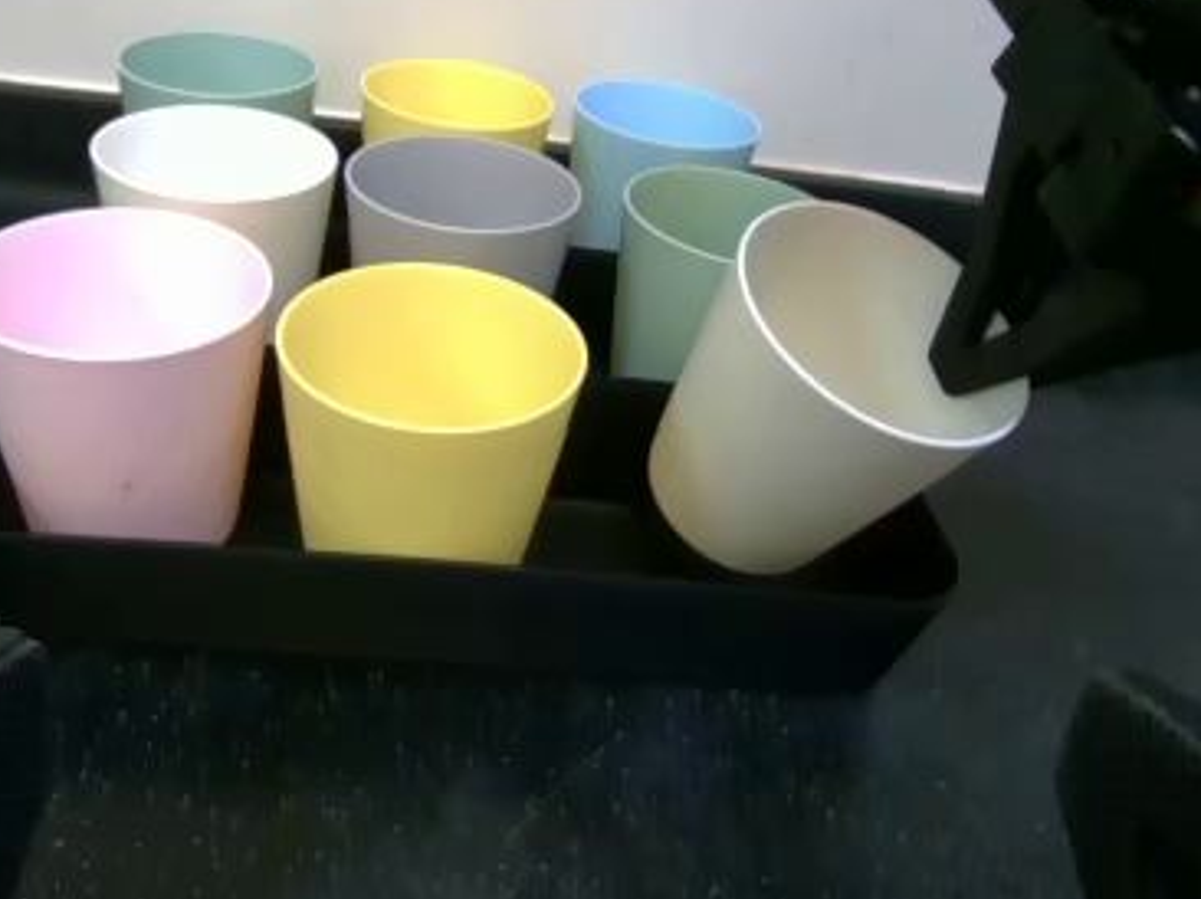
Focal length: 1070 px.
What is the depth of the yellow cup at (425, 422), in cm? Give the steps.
Actual span: about 8.3 cm
Opposite edges: (416, 557), (437, 265)
Span in pixels = sqrt((437 - 416)^2 + (557 - 265)^2) = 293 px
Depth = focal length * actual span / span in pixels = 1070 * 8.3 / 293 = 30.3 cm
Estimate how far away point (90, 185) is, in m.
0.517
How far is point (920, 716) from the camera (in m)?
0.298
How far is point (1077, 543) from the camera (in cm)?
38.0
